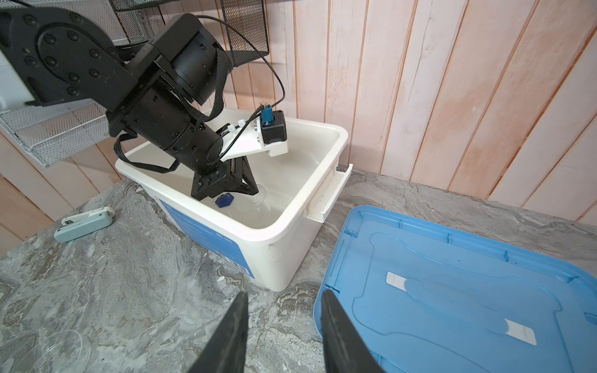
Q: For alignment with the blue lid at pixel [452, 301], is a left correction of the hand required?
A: no
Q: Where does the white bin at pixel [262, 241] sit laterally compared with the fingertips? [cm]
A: Best guess: 1.9cm to the left.
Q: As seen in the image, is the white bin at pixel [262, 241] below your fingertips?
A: No.
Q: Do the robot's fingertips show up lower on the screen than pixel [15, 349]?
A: No.
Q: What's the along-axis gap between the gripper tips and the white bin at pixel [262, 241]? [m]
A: 0.092m or so.
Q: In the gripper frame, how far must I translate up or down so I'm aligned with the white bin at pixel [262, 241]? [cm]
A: It's 4.8cm down in the gripper's frame.
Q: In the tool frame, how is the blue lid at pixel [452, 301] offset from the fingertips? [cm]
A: Shift 23.8cm to the right, 18.0cm down and 12.5cm forward.
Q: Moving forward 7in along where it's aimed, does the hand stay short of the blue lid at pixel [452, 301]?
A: no
